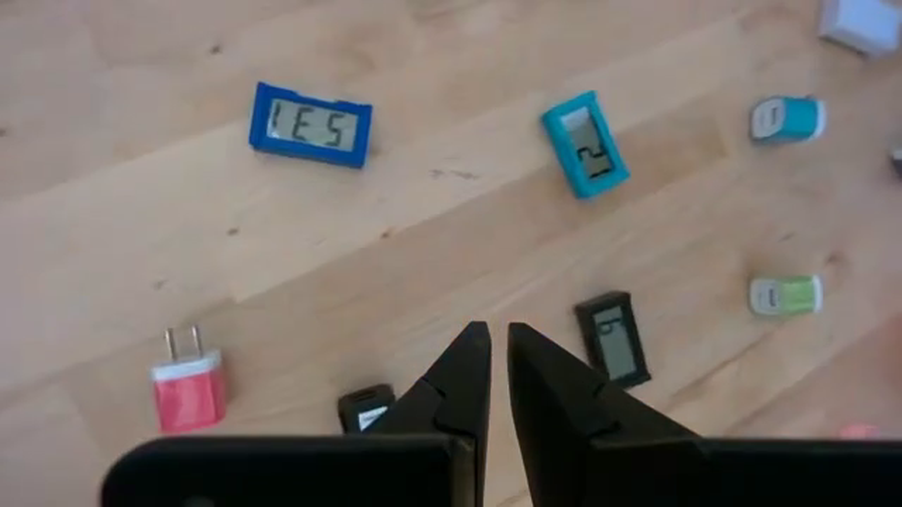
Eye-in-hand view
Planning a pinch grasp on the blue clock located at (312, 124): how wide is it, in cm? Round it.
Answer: Looks like 3 cm.
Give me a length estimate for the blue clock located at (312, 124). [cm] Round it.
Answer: 6 cm.
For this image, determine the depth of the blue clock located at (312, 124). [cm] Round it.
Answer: The depth is 25 cm.
